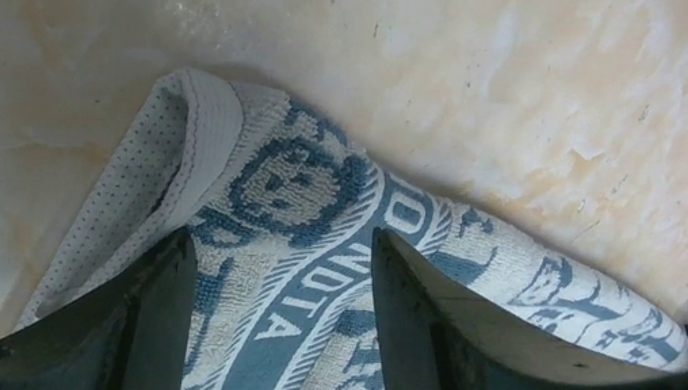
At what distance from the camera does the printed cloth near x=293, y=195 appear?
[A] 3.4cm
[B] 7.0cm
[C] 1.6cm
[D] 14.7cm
D
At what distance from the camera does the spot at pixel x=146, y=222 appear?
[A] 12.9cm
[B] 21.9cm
A
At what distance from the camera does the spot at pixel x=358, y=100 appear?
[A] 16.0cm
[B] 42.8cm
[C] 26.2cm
A
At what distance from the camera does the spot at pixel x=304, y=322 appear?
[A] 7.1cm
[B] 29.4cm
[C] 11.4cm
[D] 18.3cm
D
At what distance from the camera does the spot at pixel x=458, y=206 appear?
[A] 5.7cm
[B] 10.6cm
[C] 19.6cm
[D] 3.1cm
C
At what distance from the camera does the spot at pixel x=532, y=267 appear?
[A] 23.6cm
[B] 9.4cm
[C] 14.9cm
A
